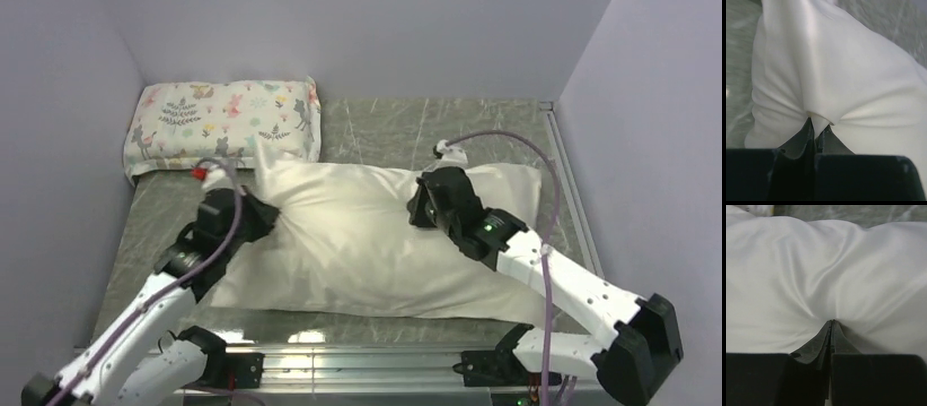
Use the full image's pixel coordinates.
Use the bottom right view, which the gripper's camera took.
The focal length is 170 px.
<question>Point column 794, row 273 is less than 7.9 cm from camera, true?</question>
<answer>no</answer>
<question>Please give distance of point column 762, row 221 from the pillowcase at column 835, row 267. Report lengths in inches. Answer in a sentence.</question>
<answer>The 3D distance between point column 762, row 221 and the pillowcase at column 835, row 267 comes to 5.4 in.</answer>
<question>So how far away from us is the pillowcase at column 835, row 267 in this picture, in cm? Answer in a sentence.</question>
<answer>The pillowcase at column 835, row 267 is at a depth of 16.4 cm.</answer>
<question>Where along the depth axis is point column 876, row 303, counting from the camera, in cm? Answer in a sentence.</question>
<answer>From where the picture was taken, point column 876, row 303 is about 14.6 cm away.</answer>
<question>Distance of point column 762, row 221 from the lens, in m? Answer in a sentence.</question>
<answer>In camera coordinates, point column 762, row 221 has a depth of 0.227 m.</answer>
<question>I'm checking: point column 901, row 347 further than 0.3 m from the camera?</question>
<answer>no</answer>
